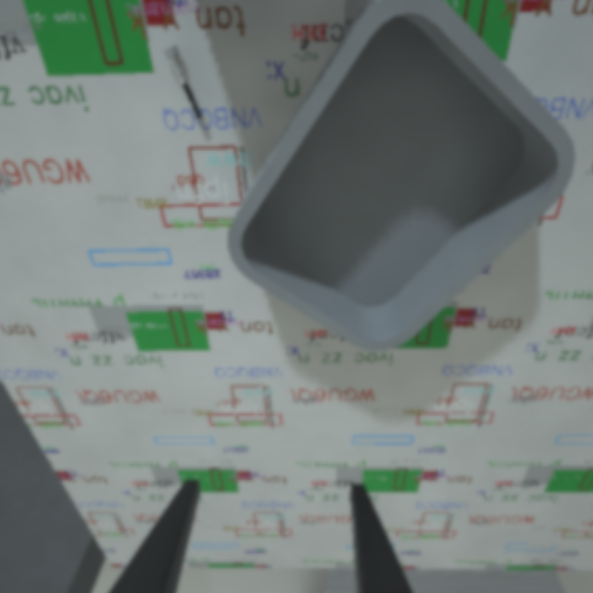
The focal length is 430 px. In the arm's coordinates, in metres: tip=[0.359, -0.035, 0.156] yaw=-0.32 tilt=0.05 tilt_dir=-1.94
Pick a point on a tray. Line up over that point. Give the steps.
Tray: at (399, 176)
Where the gripper would land: (292, 303)
Gap right in the picture: about 0.055 m
Gap up in the picture: about 0.058 m
Picture right, in the arm's axes = (cos(yaw), sin(yaw)) = (cos(-0.32), sin(-0.32)) = (0.949, -0.315)
Picture up, in the arm's axes = (-sin(yaw), cos(yaw)) = (0.315, 0.949)
Move = gap right * picture right + gap up * picture up = 0.055 * (0.949, -0.315) + 0.058 * (0.315, 0.949) = (0.070, 0.038) m
Target = tip + move = (0.359, -0.035) + (0.070, 0.038) = (0.429, 0.003) m
Distance to move = sqrt(0.070^2 + 0.038^2) = 0.080 m
Lined up before moving (within 0.02 m)? 0.080 >= 0.02, so no
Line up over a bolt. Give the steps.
Bolt: at (182, 78)
Where the gripper would land: (292, 303)
Gap right in the picture: about -0.055 m
Gap up in the picture: about 0.101 m
Picture right, in the arm's axes = (cos(yaw), sin(yaw)) = (cos(-0.32), sin(-0.32)) = (0.949, -0.315)
Picture up, in the arm's axes = (-sin(yaw), cos(yaw)) = (0.315, 0.949)
Move = gap right * picture right + gap up * picture up = -0.055 * (0.949, -0.315) + 0.101 * (0.315, 0.949) = (-0.020, 0.113) m
Target = tip + move = (0.359, -0.035) + (-0.020, 0.113) = (0.339, 0.078) m
Distance to move = sqrt((-0.020)^2 + 0.113^2) = 0.115 m
Lined up before moving (within 0.02 m)? 0.115 >= 0.02, so no
